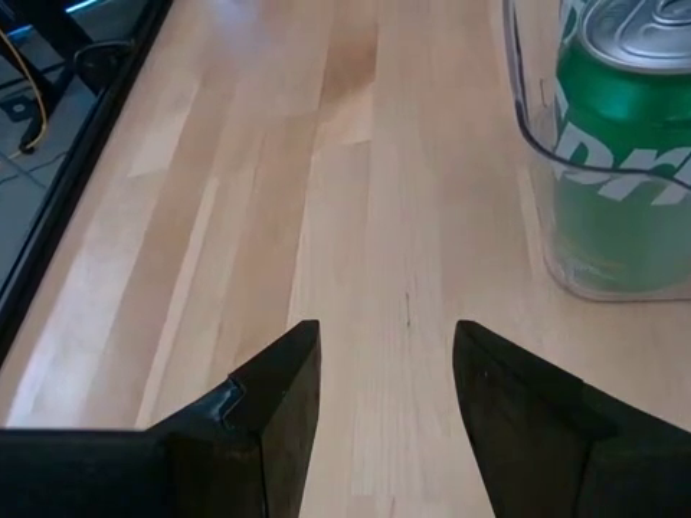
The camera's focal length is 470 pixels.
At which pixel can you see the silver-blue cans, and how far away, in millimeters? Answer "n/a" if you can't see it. n/a
Which object, pixel [685, 98] or pixel [673, 461], has more distance to the camera? pixel [685, 98]
Where in the image do you see a green can, and how far from the camera (in millimeters)? Answer "n/a" if you can't see it. [655, 137], 147 mm
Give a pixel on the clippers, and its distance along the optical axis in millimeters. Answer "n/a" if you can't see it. n/a
